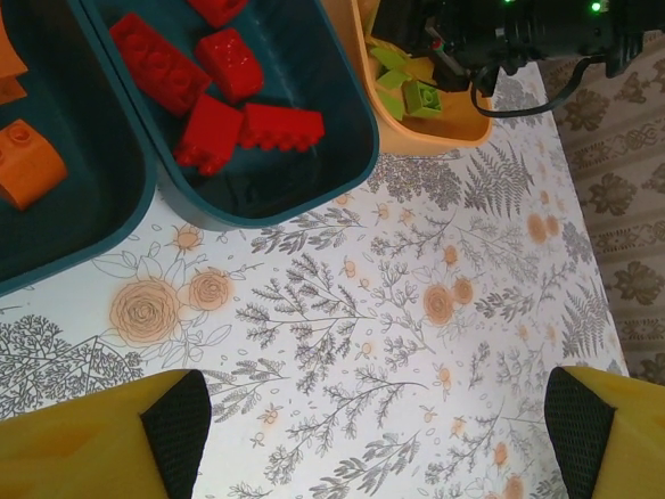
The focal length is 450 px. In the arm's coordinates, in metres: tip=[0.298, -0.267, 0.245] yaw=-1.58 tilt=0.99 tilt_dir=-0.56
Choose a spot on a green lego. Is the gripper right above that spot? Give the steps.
Green lego: at (421, 97)
Spot straight below the gripper: (139, 385)
Offset right in the image ≈ 0.215 m
Offset up in the image ≈ 0.274 m
Image right, in the arm's axes = (cos(yaw), sin(yaw)) = (cos(-1.58), sin(-1.58)) = (-0.009, -1.000)
Image up, in the arm's axes = (-sin(yaw), cos(yaw)) = (1.000, -0.009)
Move = offset right × image right + offset up × image up = 0.215 × (-0.009, -1.000) + 0.274 × (1.000, -0.009) = (0.272, -0.217) m
New position = tip + move = (0.298, -0.267) + (0.272, -0.217) = (0.570, -0.484) m
Length of the move = √(0.272² + (-0.217)²) = 0.348 m
Lined up (within 0.02 m)? 0.348 ≥ 0.02, so no
